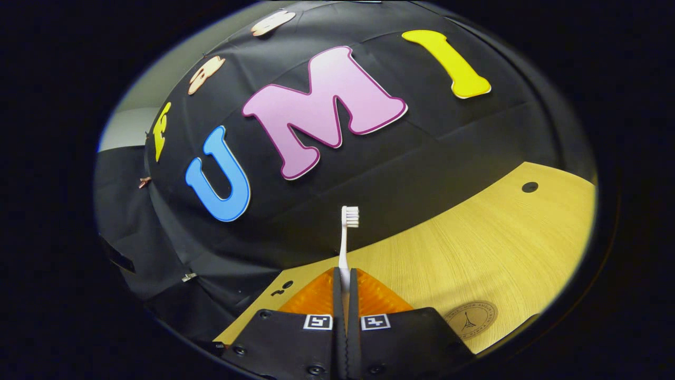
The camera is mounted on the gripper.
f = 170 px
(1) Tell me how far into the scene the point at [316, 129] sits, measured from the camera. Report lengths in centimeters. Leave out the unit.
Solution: 38.3
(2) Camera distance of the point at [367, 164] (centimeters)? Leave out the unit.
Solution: 40.8
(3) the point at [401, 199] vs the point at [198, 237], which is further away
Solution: point at [198, 237]
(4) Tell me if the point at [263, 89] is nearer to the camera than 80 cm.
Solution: Yep.
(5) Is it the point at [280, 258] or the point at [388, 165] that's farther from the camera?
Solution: point at [280, 258]
